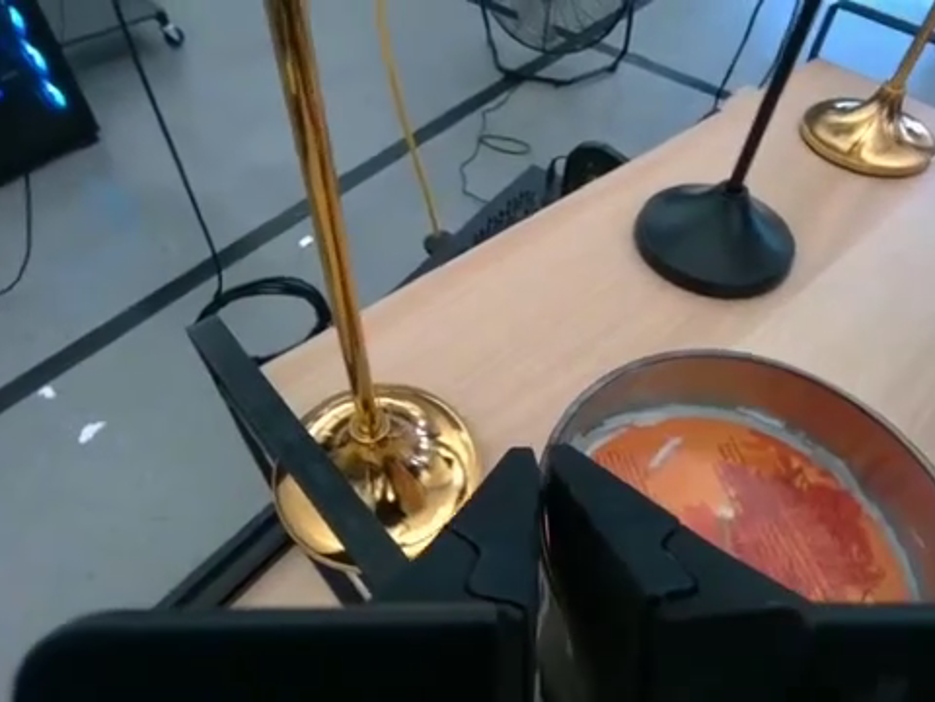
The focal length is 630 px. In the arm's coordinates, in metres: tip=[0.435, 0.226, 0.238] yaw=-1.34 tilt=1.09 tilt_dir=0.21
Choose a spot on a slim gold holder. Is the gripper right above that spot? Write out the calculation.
Slim gold holder: at (390, 431)
Spot straight below the gripper: (503, 637)
Gap right in the image ~ -0.034 m
Gap up in the image ~ 0.053 m
Image right, in the arm's axes = (cos(yaw), sin(yaw)) = (cos(-1.34), sin(-1.34)) = (0.229, -0.973)
Image up, in the arm's axes = (-sin(yaw), cos(yaw)) = (0.973, 0.229)
Move = gap right * image right + gap up * image up = -0.034 * (0.229, -0.973) + 0.053 * (0.973, 0.229) = (0.044, 0.045) m
Target = tip + move = (0.435, 0.226) + (0.044, 0.045) = (0.479, 0.271) m
Length of the move = sqrt(0.044**2 + 0.045**2) = 0.063 m
Lined up (within 0.02 m)? 0.063 >= 0.02, so no
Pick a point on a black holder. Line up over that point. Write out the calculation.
Black holder: at (715, 242)
Spot straight below the gripper: (503, 637)
Gap right in the image ~ 0.089 m
Gap up in the image ~ 0.149 m
Image right, in the arm's axes = (cos(yaw), sin(yaw)) = (cos(-1.34), sin(-1.34)) = (0.229, -0.973)
Image up, in the arm's axes = (-sin(yaw), cos(yaw)) = (0.973, 0.229)
Move = gap right * image right + gap up * image up = 0.089 * (0.229, -0.973) + 0.149 * (0.973, 0.229) = (0.165, -0.052) m
Target = tip + move = (0.435, 0.226) + (0.165, -0.052) = (0.600, 0.174) m
Length of the move = sqrt(0.165**2 + (-0.052)**2) = 0.173 m
Lined up already (within 0.02 m)? 0.173 >= 0.02, so no
